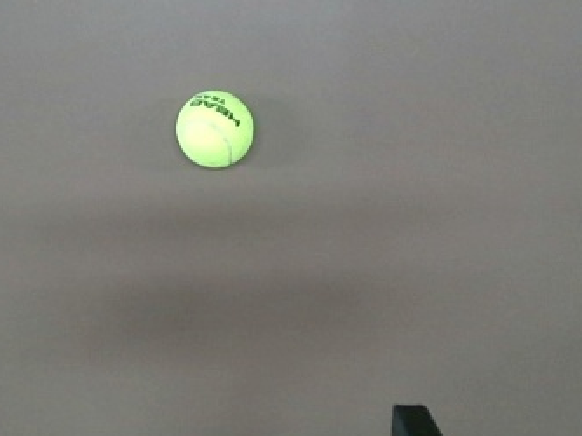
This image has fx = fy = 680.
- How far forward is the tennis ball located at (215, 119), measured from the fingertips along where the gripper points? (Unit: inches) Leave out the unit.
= 15.8
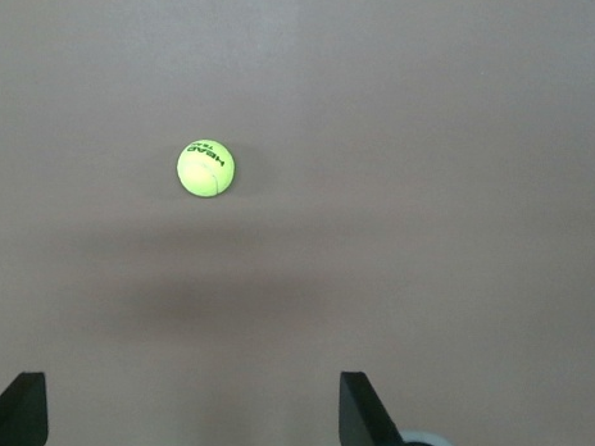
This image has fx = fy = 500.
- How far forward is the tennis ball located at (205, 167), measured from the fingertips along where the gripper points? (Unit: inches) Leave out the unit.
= 15.8
